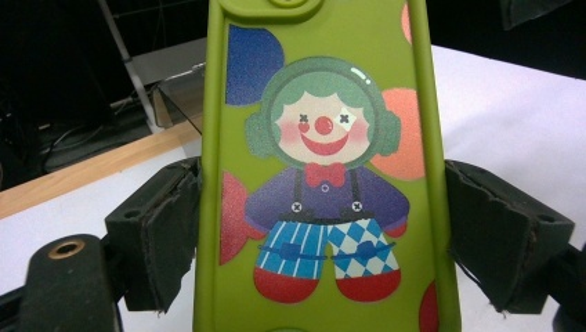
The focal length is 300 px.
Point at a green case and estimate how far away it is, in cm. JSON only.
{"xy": [324, 259], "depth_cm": 8.3}
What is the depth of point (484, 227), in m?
0.071
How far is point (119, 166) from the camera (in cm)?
40.3
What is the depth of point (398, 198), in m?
0.086
